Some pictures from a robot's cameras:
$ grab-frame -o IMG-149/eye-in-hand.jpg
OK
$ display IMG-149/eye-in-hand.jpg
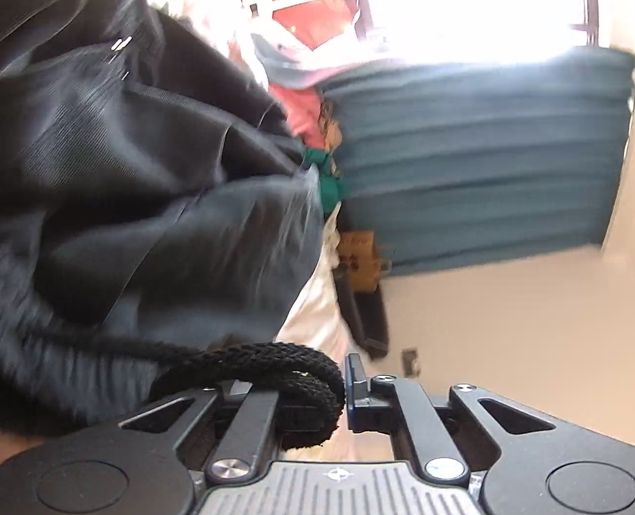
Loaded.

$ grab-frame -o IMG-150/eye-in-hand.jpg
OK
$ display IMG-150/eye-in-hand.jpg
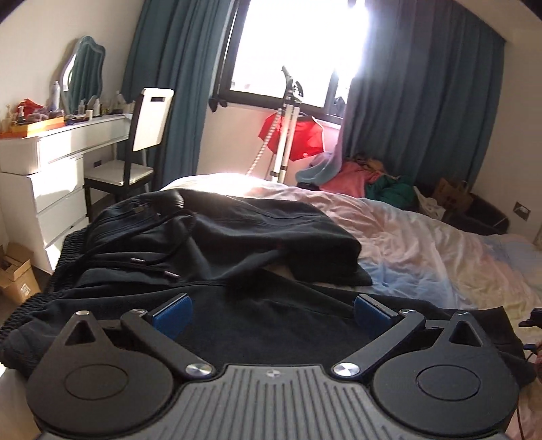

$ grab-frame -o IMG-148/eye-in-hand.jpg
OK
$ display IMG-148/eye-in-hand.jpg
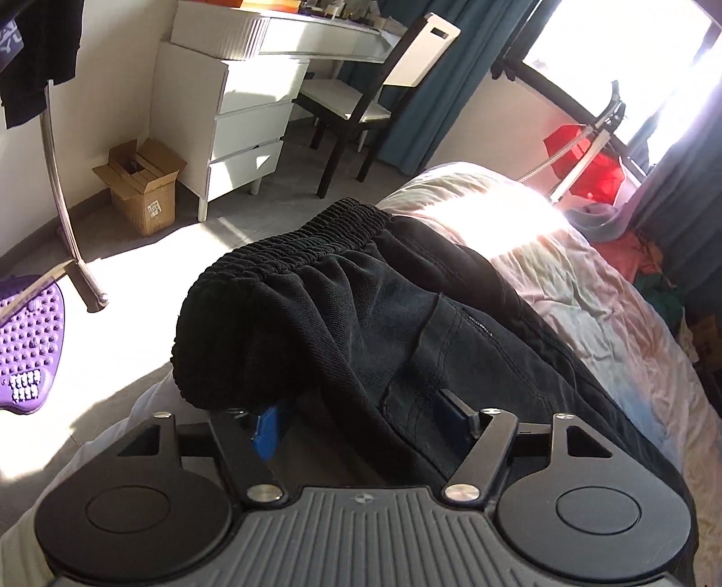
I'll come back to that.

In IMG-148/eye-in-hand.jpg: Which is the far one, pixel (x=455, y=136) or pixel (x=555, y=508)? Pixel (x=455, y=136)
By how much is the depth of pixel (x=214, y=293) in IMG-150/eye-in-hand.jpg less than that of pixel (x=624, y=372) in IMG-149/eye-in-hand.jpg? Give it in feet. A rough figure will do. 3 feet
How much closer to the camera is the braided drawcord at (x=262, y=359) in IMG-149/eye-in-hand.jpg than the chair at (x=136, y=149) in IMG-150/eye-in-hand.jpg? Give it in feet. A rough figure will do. 4 feet
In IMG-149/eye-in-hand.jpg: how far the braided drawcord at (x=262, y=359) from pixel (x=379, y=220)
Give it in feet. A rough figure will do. About 6 feet
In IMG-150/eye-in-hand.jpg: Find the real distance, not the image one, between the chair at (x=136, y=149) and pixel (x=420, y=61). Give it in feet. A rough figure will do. About 7 feet
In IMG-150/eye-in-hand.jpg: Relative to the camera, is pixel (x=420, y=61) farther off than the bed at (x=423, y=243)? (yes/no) Yes
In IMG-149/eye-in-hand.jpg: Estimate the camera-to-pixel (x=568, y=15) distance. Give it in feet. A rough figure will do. About 4 feet
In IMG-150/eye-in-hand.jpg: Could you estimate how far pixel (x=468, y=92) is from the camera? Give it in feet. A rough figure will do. About 5 feet
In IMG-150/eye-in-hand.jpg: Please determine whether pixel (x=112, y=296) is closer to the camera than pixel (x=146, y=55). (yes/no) Yes
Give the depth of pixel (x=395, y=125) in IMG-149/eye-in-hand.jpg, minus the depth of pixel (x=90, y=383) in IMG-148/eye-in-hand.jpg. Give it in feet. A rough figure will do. 3 feet
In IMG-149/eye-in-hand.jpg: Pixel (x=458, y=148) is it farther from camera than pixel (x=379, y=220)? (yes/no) No
